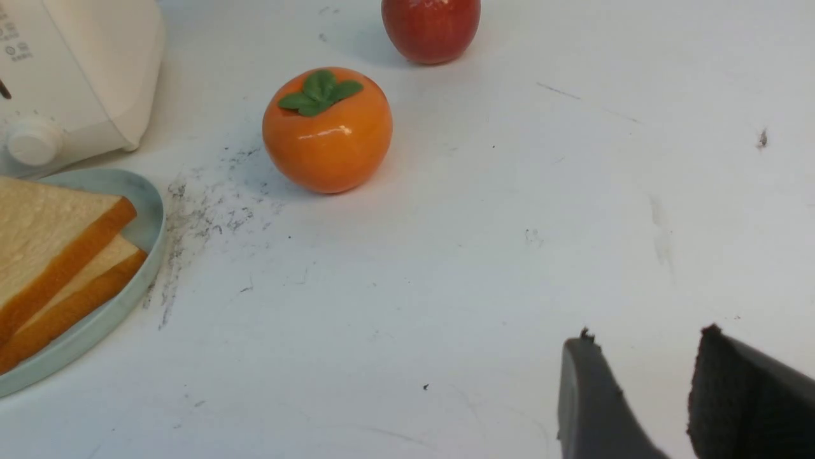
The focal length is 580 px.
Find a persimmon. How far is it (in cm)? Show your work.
Pixel: (326, 118)
Edges: (271, 100), (384, 156)
Size in the image = √((384 - 271)² + (156 - 100)²) = 126 px
Physical size ≈ 8.0 cm
Distance = focal length × physical size / size in the image = 580 × 8.0 / 126 = 36.8 cm
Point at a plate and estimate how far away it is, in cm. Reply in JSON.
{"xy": [97, 180], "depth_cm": 42.2}
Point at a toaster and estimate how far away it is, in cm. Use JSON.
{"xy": [80, 45], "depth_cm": 39.4}
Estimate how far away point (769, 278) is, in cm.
27.9
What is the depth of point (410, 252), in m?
0.34
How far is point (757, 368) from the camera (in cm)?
9.8
